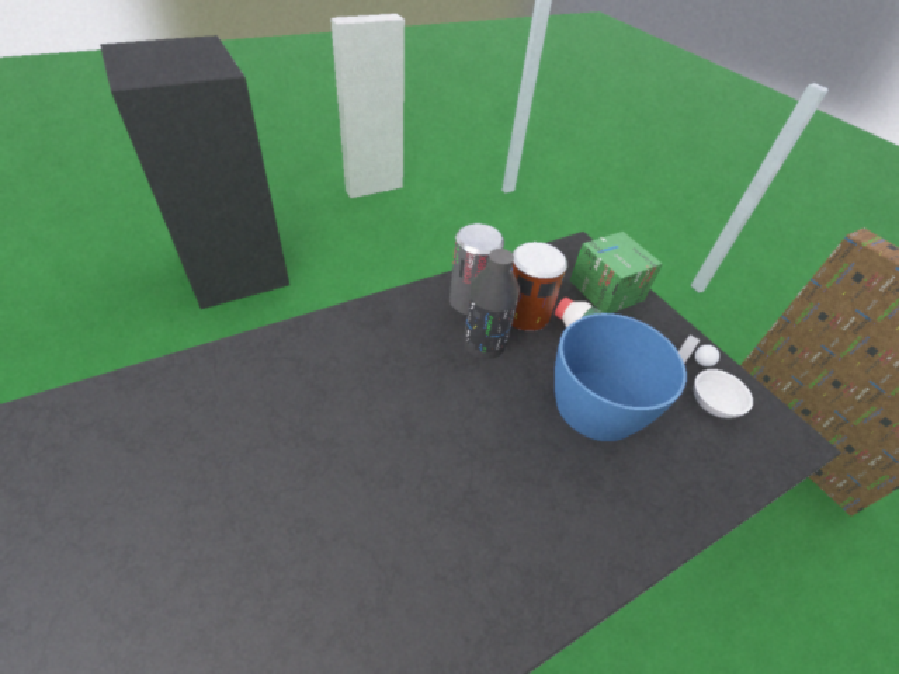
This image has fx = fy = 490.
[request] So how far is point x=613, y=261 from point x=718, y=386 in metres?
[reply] ~0.23 m.
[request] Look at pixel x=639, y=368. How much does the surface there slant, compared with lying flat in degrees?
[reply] ~77 deg.
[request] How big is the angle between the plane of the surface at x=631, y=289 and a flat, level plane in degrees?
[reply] ~90 deg.
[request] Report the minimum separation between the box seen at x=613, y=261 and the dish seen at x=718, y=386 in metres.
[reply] ~0.15 m.
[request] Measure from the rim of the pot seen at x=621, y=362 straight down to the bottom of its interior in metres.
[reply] ~0.09 m.
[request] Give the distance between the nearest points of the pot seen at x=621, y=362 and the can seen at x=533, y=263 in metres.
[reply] ~0.07 m.
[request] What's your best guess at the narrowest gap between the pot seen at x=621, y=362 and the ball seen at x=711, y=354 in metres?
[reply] ~0.11 m.
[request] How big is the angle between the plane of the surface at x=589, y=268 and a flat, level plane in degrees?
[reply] ~90 deg.
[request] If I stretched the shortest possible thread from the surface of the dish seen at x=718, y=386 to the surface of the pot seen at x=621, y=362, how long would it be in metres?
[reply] ~0.07 m.
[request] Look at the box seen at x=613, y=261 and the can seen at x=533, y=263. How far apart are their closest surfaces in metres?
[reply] ~0.08 m.
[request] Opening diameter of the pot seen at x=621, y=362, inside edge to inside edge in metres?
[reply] ~0.14 m.
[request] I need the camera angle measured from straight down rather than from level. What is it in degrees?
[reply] ~43 deg.
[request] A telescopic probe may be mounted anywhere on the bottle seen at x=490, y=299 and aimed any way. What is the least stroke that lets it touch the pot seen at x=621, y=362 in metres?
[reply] ~0.07 m.
